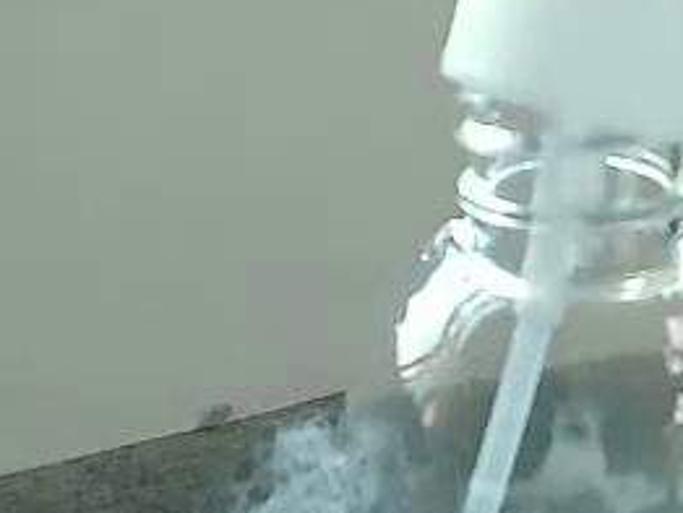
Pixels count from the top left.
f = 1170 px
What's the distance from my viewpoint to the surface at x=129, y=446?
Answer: 46.2cm
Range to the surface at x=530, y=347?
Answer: 9.9cm
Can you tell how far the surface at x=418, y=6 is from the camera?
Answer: 45.6cm
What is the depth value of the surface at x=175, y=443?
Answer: 47.6cm
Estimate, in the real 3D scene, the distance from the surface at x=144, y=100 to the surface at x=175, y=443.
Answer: 14.1cm
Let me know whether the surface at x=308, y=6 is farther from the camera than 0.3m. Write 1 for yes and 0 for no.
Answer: 1
